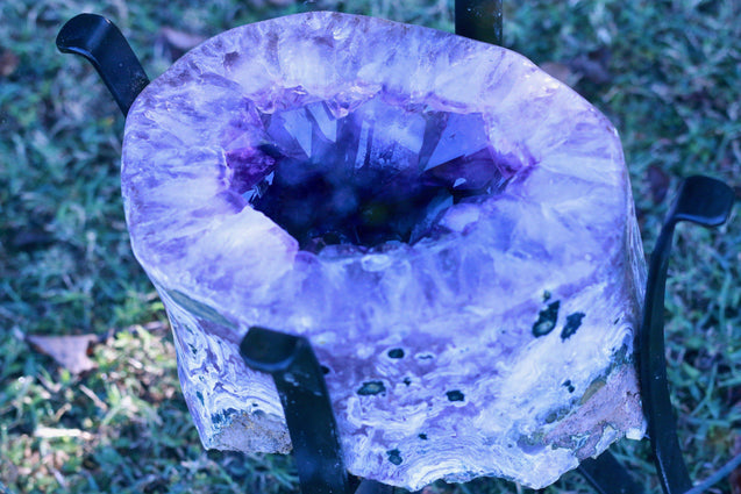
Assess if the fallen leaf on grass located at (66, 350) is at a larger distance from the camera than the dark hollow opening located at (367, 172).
yes
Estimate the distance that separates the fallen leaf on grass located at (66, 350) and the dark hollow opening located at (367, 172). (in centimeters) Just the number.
27.7
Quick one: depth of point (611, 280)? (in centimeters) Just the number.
54.4
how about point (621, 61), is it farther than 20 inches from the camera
yes
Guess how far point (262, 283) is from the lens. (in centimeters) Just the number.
53.7
